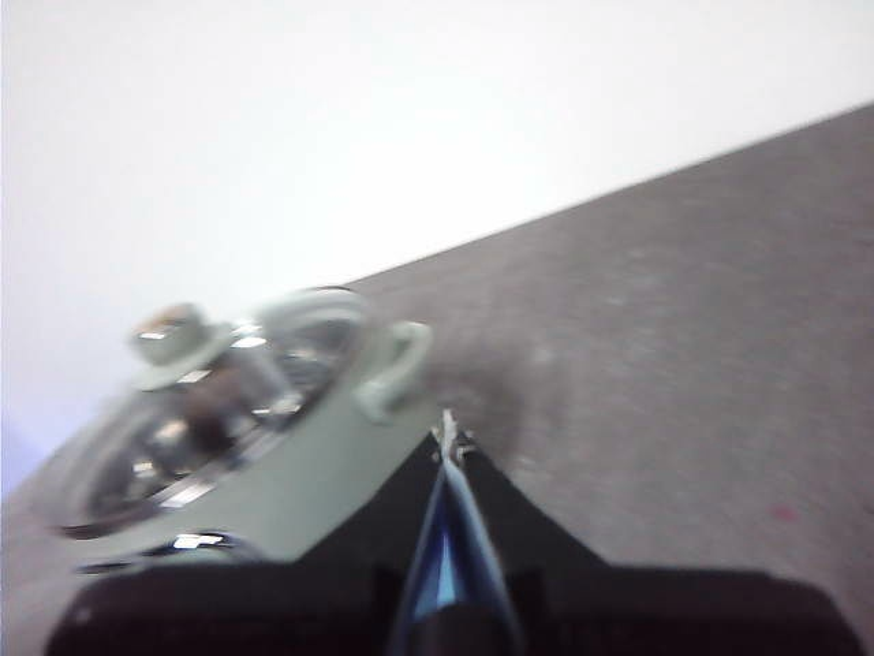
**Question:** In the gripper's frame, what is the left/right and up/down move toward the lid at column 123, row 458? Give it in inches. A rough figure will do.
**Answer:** Go 9 in to the left and 7 in down.

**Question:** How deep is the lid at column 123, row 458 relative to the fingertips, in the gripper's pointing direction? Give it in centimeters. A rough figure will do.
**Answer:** 25 cm or so.

